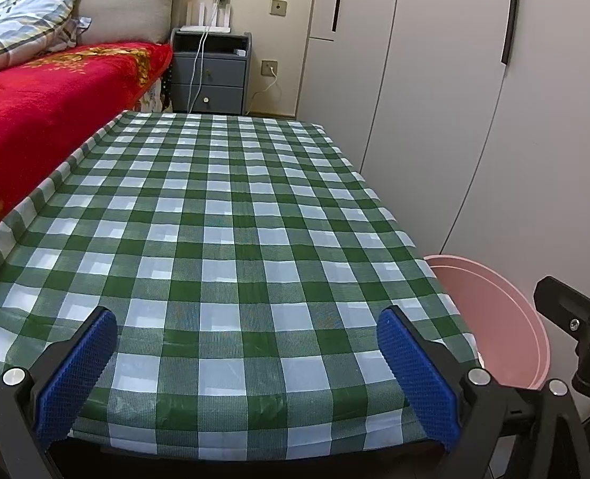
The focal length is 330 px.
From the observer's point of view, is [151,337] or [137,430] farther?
[151,337]

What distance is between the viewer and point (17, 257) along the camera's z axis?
240 millimetres

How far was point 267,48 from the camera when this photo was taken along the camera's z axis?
149.4cm

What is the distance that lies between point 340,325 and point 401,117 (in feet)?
2.131

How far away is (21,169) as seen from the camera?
10.81 inches

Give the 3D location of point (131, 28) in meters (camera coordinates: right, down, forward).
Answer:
(-0.643, -0.860, 1.000)

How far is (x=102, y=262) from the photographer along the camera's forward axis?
0.894ft

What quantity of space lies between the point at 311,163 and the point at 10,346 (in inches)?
20.02

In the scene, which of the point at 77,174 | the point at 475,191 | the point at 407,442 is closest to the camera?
the point at 407,442

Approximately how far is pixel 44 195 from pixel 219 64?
1.109 metres

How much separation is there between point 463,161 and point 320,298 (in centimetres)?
44.4

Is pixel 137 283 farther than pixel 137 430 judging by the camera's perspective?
Yes

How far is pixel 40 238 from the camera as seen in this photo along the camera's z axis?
0.272 meters

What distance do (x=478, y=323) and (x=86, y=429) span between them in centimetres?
53.3

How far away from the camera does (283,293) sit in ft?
0.960

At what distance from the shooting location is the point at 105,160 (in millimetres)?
443

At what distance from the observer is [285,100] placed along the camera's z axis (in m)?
1.686

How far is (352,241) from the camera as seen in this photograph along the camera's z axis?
1.263 ft

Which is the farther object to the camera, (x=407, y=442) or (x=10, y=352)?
(x=407, y=442)

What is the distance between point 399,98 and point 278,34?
1058mm

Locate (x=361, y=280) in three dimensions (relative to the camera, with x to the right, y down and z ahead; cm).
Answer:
(6.8, 4.2, 32.9)

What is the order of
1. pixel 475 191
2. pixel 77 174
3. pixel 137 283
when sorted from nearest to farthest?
pixel 137 283, pixel 77 174, pixel 475 191

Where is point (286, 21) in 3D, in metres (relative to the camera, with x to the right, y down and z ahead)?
(-0.009, -1.124, 1.426)
